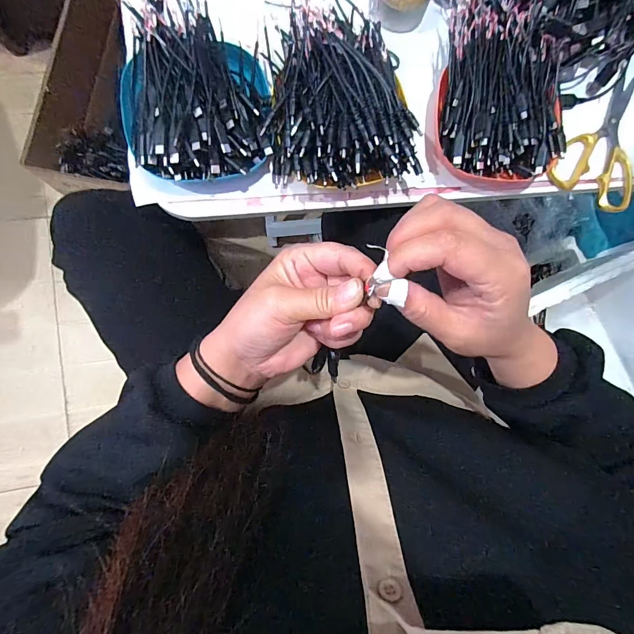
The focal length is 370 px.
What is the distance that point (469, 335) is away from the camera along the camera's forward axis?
21.9 cm

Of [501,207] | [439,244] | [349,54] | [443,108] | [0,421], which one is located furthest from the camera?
[0,421]

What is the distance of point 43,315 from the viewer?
0.847 m

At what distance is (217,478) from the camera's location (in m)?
0.302

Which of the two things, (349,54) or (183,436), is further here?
(349,54)

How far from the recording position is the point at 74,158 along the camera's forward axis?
701mm

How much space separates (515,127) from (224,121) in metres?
0.276

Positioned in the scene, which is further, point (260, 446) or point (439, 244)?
point (260, 446)

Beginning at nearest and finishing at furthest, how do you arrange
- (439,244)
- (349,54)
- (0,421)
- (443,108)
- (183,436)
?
(439,244) < (183,436) < (349,54) < (443,108) < (0,421)

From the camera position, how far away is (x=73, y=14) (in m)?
0.632

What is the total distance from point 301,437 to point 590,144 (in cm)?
45.9

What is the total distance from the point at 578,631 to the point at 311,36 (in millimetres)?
437

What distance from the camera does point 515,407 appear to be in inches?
12.69

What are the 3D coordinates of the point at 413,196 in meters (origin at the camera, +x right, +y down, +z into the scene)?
(0.106, -0.131, 0.395)

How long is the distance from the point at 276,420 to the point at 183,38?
0.352 metres

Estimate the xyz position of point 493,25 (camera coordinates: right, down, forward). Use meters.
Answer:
(0.175, -0.287, 0.348)

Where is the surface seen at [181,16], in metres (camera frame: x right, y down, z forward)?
(-0.122, -0.272, 0.334)

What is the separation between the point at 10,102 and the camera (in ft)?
2.848

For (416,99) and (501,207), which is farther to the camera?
(501,207)

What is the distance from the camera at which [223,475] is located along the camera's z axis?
30.5 cm

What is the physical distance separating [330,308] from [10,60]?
1.099 meters

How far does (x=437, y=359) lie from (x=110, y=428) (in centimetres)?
35.3

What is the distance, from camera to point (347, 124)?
0.325 metres
